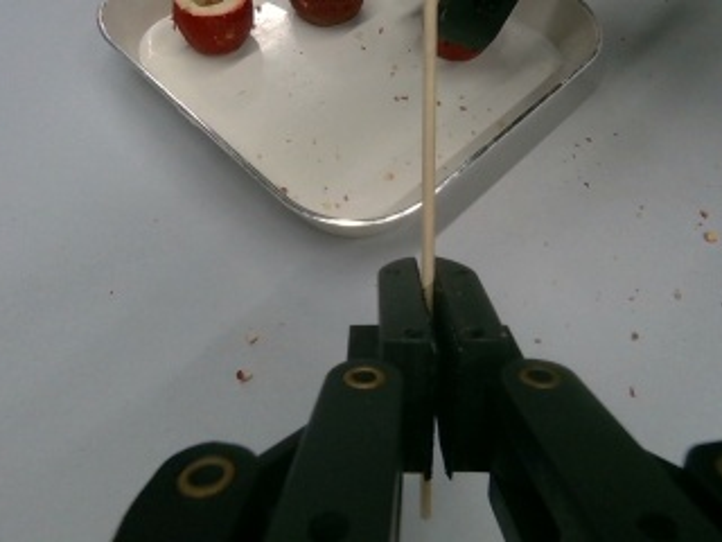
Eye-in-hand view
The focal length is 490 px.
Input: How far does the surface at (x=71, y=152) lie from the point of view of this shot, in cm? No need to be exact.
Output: around 17cm
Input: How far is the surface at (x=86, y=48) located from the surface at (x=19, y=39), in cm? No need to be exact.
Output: around 3cm
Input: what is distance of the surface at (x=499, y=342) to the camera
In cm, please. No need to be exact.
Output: around 7cm
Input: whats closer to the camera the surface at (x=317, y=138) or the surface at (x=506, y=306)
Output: the surface at (x=506, y=306)
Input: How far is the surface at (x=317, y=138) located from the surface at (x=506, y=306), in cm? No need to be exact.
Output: around 9cm
